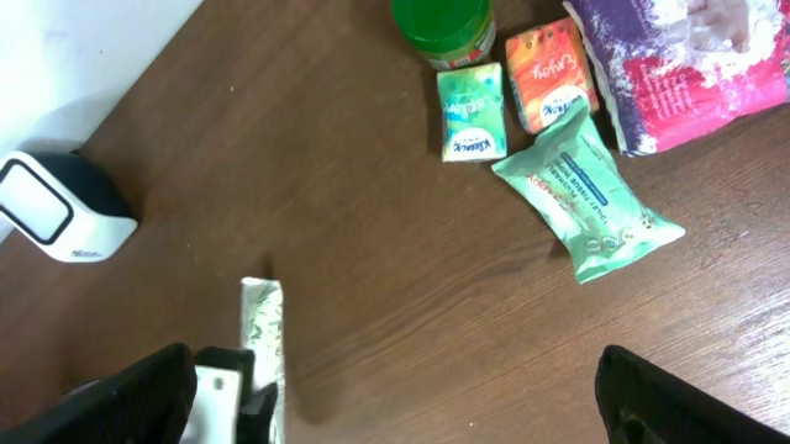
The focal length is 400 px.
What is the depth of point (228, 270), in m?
0.452
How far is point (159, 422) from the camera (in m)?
0.083
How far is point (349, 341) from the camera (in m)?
0.408
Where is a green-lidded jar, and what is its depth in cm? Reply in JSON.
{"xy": [448, 26], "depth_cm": 26.9}
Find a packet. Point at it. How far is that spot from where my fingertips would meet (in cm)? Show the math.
Where the fingertips would meet: pixel (390, 367), depth ≈ 9.5 cm
Packet: pixel (610, 230), depth ≈ 29.0 cm
Ahead = object depth - fingertip depth = 29.0 - 9.5 = 19.5 cm
Right of the fingertips ≈ 15.9 cm
Down from the fingertips ≈ -2.8 cm
Distance = √(ahead² + right² + down²) = √(19.5² + 15.9² + (-2.8)²) = 25.3 cm
